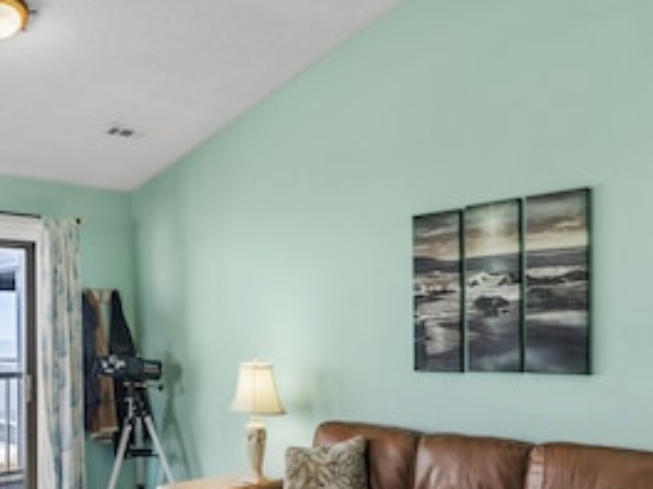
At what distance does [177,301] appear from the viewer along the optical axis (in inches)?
203

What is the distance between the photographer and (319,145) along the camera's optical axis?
4384 millimetres

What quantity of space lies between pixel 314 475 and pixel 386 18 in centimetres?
236

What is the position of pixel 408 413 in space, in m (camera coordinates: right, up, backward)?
(0.40, -0.87, -3.86)

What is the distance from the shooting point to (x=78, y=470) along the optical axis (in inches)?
186

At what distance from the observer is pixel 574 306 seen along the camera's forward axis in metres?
3.36

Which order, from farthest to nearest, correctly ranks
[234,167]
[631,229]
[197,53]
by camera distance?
[234,167] > [197,53] > [631,229]

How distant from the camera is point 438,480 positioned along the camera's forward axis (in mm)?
3441

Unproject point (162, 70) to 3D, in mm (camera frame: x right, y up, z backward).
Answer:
(-900, 923, -4068)

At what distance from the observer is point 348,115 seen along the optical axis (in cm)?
425

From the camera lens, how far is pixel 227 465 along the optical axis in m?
4.67

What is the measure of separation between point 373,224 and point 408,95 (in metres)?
0.66

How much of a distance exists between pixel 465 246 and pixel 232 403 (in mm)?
1775

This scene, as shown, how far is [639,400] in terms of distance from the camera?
319cm

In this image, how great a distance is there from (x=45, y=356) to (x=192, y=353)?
3.28ft

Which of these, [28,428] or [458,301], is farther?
[28,428]

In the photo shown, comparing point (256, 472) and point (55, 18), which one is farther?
point (256, 472)

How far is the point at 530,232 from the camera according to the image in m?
3.51

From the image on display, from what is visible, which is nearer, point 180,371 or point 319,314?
point 319,314

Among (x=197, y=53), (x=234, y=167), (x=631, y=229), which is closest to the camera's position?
(x=631, y=229)

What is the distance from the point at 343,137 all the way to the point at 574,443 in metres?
1.97

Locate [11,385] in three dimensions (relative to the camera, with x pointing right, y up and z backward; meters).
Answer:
(-2.36, -1.05, -5.19)

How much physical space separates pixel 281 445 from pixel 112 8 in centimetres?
258
